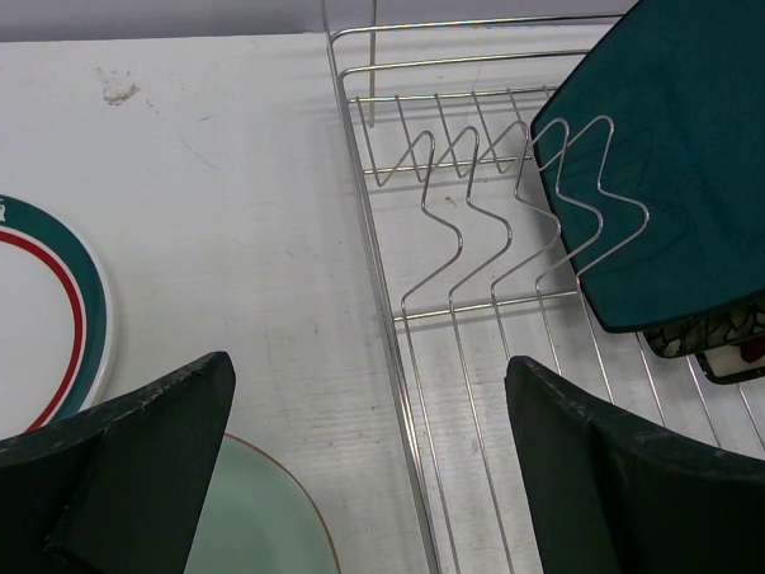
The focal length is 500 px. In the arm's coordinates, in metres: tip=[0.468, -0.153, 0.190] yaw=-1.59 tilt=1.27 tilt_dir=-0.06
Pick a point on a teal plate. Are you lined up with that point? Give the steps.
Teal plate: pixel (263, 553)
Spot straight below the gripper: (343, 440)
Gap right in the image: about -0.043 m
Gap up in the image: about -0.064 m
Image right, in the arm's axes = (cos(yaw), sin(yaw)) = (cos(-1.59), sin(-1.59)) = (-0.019, -1.000)
Image up, in the arm's axes = (-sin(yaw), cos(yaw)) = (1.000, -0.019)
Move = gap right * image right + gap up * image up = -0.043 * (-0.019, -1.000) + (-0.064) * (1.000, -0.019) = (-0.063, 0.044) m
Goal = tip + move = (0.468, -0.153) + (-0.063, 0.044) = (0.405, -0.109) m
Length of the move = sqrt((-0.063)^2 + 0.044^2) = 0.077 m
Lined up (within 0.02 m)? 0.077 >= 0.02, so no
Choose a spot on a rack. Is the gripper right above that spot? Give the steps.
Rack: pixel (477, 286)
Spot straight below the gripper: (343, 440)
Gap right in the image: about 0.090 m
Gap up in the image: about 0.107 m
Image right, in the arm's axes = (cos(yaw), sin(yaw)) = (cos(-1.59), sin(-1.59)) = (-0.019, -1.000)
Image up, in the arm's axes = (-sin(yaw), cos(yaw)) = (1.000, -0.019)
Move = gap right * image right + gap up * image up = 0.090 * (-0.019, -1.000) + 0.107 * (1.000, -0.019) = (0.105, -0.092) m
Goal = tip + move = (0.468, -0.153) + (0.105, -0.092) = (0.573, -0.245) m
Length of the move = sqrt(0.105^2 + (-0.092)^2) = 0.140 m
Lined up (within 0.02 m)? 0.140 >= 0.02, so no
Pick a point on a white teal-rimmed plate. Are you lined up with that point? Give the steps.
White teal-rimmed plate: pixel (52, 304)
Spot straight below the gripper: (343, 440)
Gap right in the image: about -0.185 m
Gap up in the image: about 0.076 m
Image right, in the arm's axes = (cos(yaw), sin(yaw)) = (cos(-1.59), sin(-1.59)) = (-0.019, -1.000)
Image up, in the arm's axes = (-sin(yaw), cos(yaw)) = (1.000, -0.019)
Move = gap right * image right + gap up * image up = -0.185 * (-0.019, -1.000) + 0.076 * (1.000, -0.019) = (0.080, 0.184) m
Goal = tip + move = (0.468, -0.153) + (0.080, 0.184) = (0.548, 0.031) m
Length of the move = sqrt(0.080^2 + 0.184^2) = 0.201 m
Lined up (within 0.02 m)? 0.201 >= 0.02, so no
